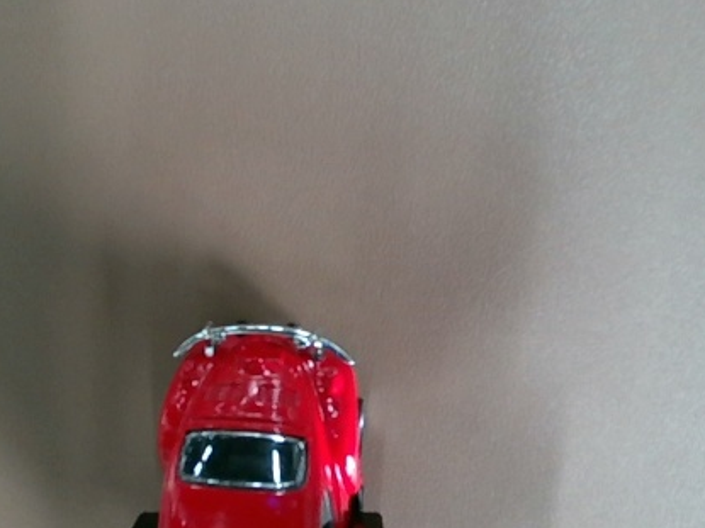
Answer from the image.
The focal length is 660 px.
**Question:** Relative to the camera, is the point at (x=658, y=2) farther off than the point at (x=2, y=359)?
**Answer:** nope

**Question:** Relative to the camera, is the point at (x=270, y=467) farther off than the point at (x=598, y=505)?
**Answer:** nope

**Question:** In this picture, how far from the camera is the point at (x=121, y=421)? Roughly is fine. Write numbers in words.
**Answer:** six inches

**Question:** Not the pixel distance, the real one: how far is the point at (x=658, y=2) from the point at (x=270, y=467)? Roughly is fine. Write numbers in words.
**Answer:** five inches

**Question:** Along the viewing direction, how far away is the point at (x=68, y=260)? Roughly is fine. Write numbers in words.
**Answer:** six inches

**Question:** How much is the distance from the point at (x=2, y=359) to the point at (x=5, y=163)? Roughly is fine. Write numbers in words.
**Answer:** two inches

